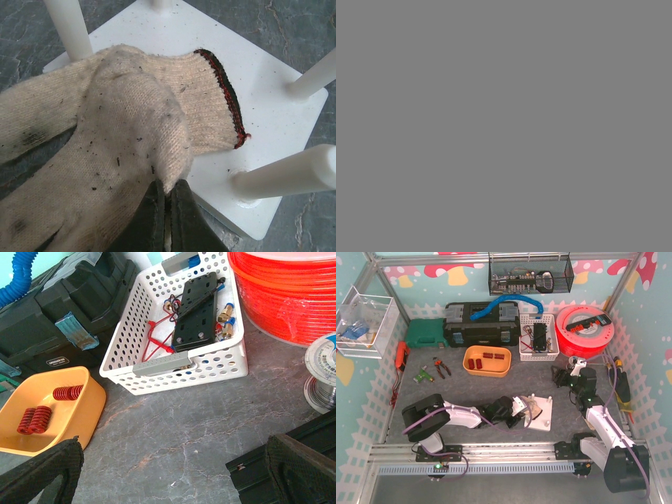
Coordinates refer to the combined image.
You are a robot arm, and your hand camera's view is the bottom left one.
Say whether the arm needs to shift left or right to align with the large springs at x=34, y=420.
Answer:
Left.
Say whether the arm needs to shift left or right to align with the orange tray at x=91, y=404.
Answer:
Left.
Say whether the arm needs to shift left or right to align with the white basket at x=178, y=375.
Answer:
Right.
